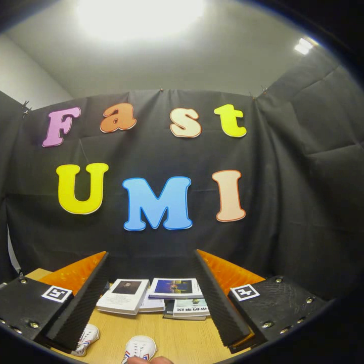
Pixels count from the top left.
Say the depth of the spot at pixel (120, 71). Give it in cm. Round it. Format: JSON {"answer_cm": 208}
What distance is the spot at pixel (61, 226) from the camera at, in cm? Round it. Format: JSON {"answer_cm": 74}
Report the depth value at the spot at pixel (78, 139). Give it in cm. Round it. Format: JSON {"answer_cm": 89}
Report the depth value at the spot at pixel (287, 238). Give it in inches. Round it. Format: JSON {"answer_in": 27}
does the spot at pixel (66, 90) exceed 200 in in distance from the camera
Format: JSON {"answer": false}
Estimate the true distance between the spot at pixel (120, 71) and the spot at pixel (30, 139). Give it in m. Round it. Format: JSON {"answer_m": 2.18}
